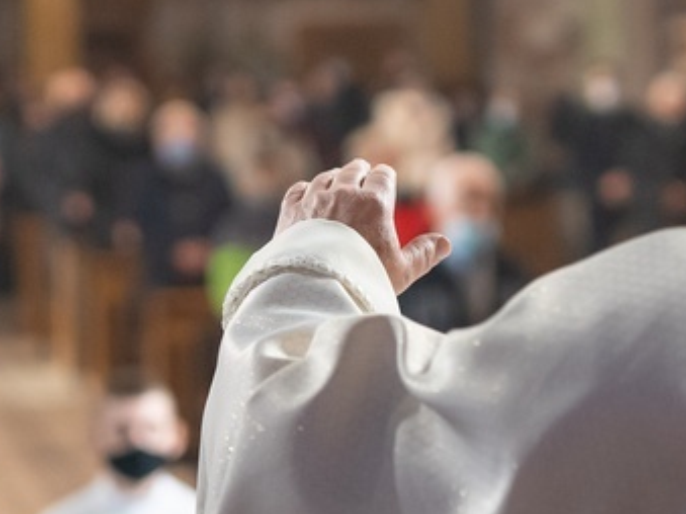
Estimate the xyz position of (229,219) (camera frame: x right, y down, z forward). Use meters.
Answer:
(-0.58, -0.19, 11.20)

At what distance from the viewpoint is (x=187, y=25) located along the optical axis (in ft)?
77.5

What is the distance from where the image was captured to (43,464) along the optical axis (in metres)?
10.5

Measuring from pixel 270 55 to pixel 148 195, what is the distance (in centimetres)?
1177

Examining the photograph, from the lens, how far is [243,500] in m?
1.63

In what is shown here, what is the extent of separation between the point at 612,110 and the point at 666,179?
68.9 inches

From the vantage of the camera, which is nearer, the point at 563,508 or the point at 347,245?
the point at 563,508

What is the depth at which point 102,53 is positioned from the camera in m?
23.3

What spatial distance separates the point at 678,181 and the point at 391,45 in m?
10.1

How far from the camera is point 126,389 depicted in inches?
271

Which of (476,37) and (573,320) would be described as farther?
(476,37)

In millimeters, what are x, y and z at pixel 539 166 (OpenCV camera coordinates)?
(1730, -793, 19371)

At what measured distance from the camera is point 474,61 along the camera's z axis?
24.3 meters

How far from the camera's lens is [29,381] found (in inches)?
524

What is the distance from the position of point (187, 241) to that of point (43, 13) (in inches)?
410

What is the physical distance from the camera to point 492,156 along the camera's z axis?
16.5m

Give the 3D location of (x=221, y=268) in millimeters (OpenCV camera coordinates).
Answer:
(-545, 50, 9829)

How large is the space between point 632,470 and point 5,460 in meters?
9.31

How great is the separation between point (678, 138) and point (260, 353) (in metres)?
13.2

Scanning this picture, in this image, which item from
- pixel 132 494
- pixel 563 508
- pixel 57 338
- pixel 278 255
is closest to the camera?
pixel 563 508

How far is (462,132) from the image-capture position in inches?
688

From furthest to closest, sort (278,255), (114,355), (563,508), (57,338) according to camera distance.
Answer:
(57,338)
(114,355)
(278,255)
(563,508)

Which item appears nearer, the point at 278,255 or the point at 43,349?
the point at 278,255
